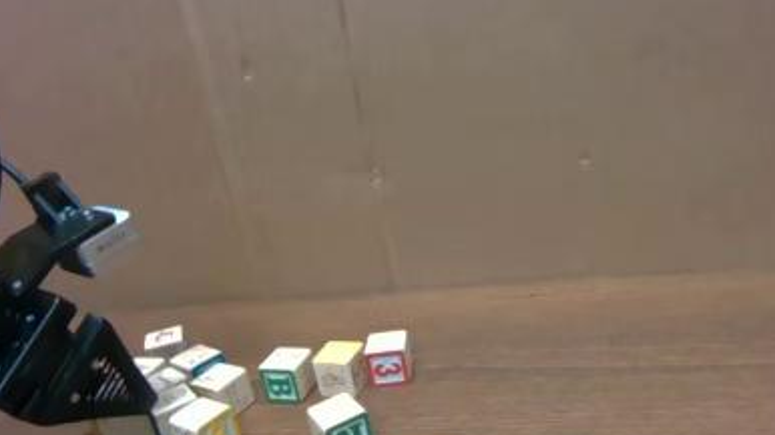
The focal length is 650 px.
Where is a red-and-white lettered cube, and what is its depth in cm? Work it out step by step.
Location: (388, 349)
Endpoints: (386, 331), (390, 383)
Size in pixels = sqrt((390 - 386)^2 + (383 - 331)^2) = 52 px
Physical size ≈ 3.9 cm
Distance from the camera = focal length * physical size / size in pixels = 650 * 3.9 / 52 = 48.8 cm
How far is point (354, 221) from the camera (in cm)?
62.9
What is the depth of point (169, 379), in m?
0.483
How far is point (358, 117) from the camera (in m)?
0.585
